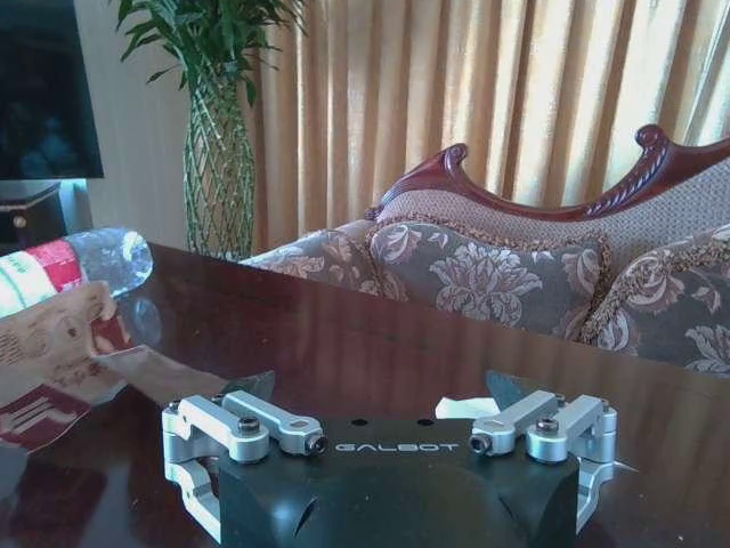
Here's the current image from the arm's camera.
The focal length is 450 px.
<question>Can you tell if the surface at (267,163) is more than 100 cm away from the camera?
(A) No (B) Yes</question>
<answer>(B) Yes</answer>
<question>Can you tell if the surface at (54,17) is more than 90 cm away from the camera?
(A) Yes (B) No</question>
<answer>(A) Yes</answer>
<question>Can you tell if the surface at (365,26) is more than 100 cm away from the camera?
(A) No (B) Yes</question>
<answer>(B) Yes</answer>
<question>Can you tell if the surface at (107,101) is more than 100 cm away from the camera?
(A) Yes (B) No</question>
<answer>(A) Yes</answer>
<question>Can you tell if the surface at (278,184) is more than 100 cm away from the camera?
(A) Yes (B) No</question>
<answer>(A) Yes</answer>
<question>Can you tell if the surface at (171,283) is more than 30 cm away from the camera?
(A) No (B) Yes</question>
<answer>(B) Yes</answer>
